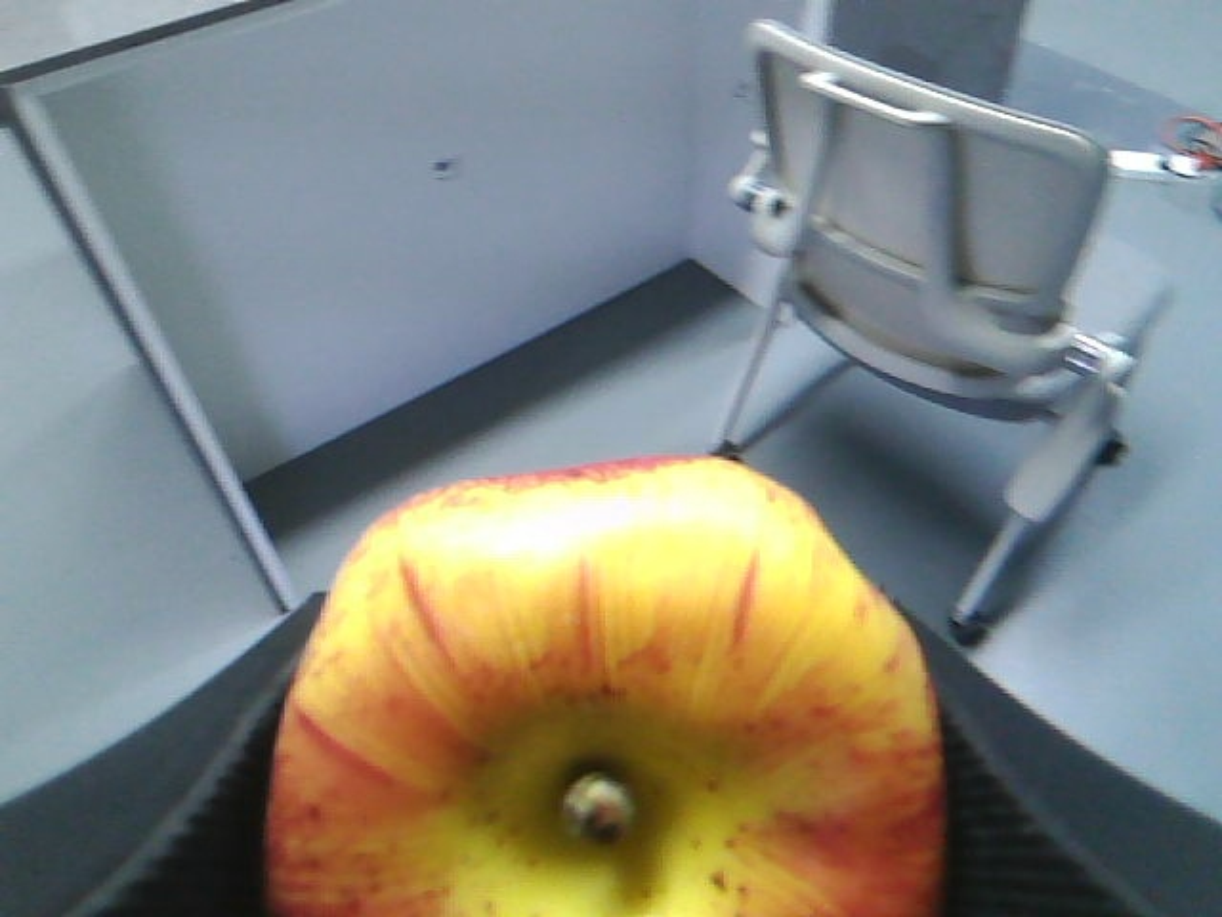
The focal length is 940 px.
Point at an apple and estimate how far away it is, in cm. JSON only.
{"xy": [608, 688], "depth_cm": 8.7}
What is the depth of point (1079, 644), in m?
1.438
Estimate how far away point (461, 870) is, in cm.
8.6
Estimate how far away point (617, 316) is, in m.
2.063
